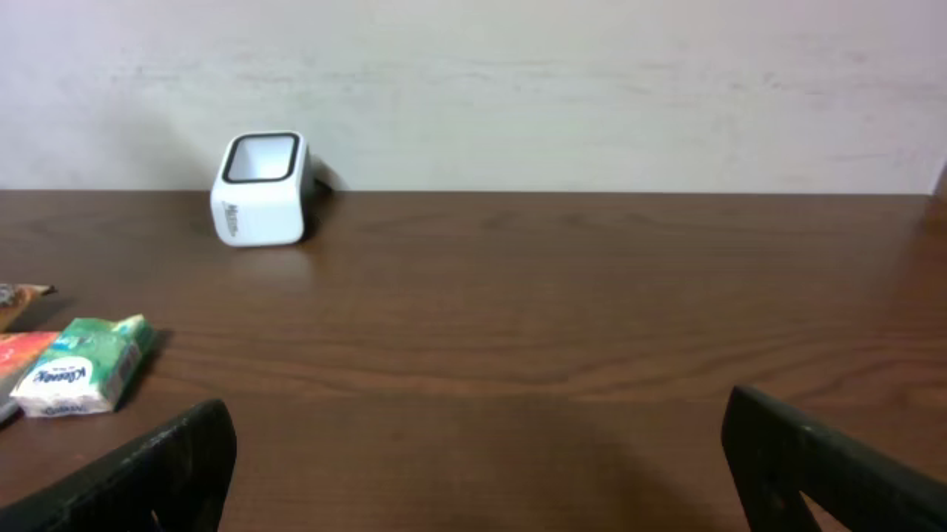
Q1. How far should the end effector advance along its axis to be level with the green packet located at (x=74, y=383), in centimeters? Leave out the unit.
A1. 17

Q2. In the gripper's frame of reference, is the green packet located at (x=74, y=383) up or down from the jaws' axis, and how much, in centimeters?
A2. down 12

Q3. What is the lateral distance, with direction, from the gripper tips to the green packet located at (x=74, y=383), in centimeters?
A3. left 25

